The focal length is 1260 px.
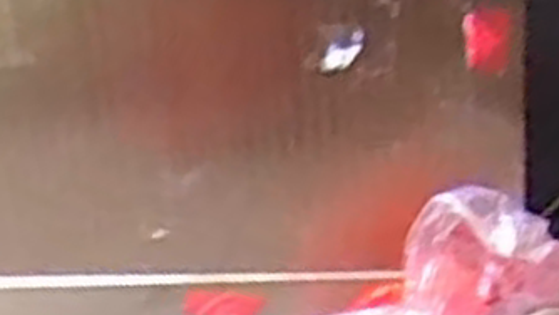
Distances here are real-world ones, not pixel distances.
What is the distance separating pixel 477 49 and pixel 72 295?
2.079 ft

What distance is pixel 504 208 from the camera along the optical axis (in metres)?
1.445

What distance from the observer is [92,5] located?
160.5cm

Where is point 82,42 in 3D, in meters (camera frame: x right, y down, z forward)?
(-0.247, -0.145, 1.634)

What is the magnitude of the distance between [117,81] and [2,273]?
1.007 feet

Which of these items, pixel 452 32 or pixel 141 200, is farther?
pixel 141 200

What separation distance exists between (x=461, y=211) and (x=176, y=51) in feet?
1.494

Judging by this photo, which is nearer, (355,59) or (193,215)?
(355,59)

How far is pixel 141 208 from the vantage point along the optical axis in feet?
5.694

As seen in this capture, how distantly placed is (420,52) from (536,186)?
0.414m

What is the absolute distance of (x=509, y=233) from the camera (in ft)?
4.658

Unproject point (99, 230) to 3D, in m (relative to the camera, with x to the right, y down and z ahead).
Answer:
(-0.242, 0.099, 1.735)

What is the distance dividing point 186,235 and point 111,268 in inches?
4.55

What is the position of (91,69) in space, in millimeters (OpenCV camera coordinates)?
(-240, -112, 1652)

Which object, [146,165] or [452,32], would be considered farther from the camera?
[146,165]

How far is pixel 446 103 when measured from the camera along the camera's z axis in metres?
1.645

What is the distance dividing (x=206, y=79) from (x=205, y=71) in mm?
14

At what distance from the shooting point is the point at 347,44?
60.28 inches

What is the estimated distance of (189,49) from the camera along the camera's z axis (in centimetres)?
167.4

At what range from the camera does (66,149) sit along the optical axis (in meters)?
1.691

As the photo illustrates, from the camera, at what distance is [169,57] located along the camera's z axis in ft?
5.492
